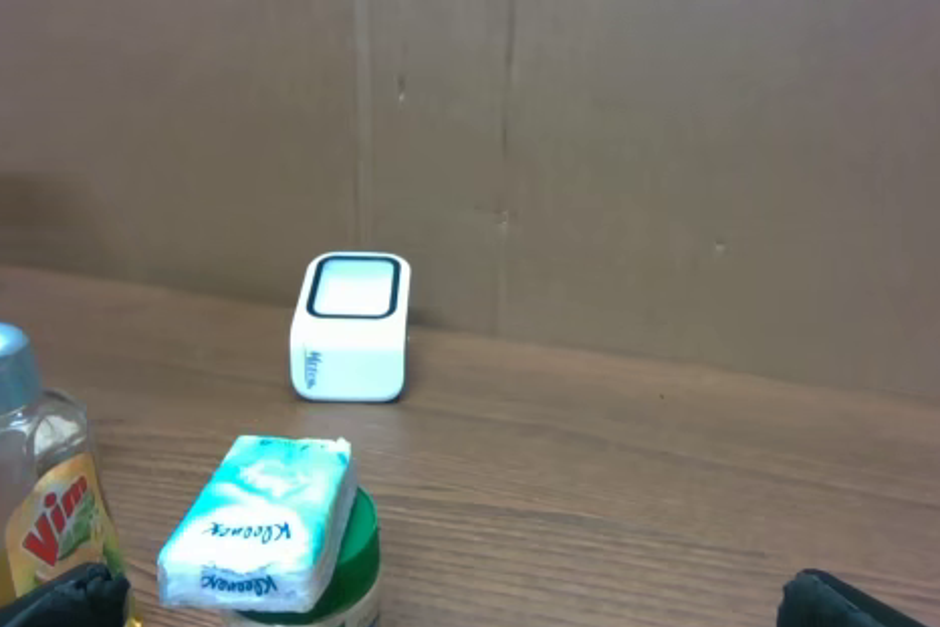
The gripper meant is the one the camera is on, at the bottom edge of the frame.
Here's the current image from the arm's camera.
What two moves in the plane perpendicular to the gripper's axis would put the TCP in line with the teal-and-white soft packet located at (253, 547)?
Move 7.0 centimetres left and 7.2 centimetres down.
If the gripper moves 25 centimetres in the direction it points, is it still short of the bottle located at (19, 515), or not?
no
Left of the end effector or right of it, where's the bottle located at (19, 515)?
Left, as far as I can tell.
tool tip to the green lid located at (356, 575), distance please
16.9 centimetres.
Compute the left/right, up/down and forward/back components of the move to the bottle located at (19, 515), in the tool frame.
Shift 16.5 centimetres left, 7.9 centimetres down and 11.9 centimetres forward.
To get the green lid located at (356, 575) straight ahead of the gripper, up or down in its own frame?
The gripper should go down.
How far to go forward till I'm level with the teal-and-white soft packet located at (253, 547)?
About 9.5 centimetres.
